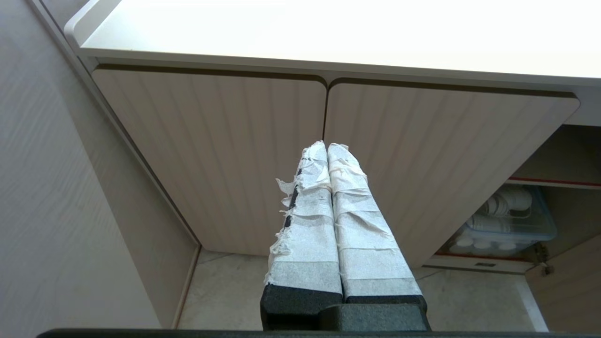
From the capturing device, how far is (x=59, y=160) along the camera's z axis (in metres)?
0.54

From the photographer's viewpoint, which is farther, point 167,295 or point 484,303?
point 484,303

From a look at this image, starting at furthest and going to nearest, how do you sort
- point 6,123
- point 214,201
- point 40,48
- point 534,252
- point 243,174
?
point 534,252 → point 214,201 → point 243,174 → point 40,48 → point 6,123

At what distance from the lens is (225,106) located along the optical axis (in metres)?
0.56

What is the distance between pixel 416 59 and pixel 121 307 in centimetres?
88.0

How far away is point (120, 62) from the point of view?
51.4 cm

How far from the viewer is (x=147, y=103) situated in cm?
57.2

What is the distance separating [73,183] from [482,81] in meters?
0.76

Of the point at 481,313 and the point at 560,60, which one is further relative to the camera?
the point at 481,313

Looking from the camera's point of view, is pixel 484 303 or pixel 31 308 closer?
pixel 31 308

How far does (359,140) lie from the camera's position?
0.61m

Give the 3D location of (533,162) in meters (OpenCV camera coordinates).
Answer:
(0.698, -0.034, 0.910)

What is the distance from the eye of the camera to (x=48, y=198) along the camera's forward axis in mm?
527

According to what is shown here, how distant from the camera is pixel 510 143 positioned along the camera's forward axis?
574 millimetres

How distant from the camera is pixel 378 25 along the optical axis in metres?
0.54

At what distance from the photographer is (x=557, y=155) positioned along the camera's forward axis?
940mm

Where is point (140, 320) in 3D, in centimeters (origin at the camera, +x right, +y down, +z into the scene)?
(-46.8, 42.7, 86.9)

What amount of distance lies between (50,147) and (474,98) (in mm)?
728

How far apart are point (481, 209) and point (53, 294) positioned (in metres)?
1.20

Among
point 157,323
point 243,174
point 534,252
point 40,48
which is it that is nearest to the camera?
point 40,48

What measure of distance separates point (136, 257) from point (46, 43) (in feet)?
1.80

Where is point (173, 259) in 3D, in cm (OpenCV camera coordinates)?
(-44.8, 30.2, 105.6)

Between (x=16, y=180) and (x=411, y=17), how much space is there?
2.358ft
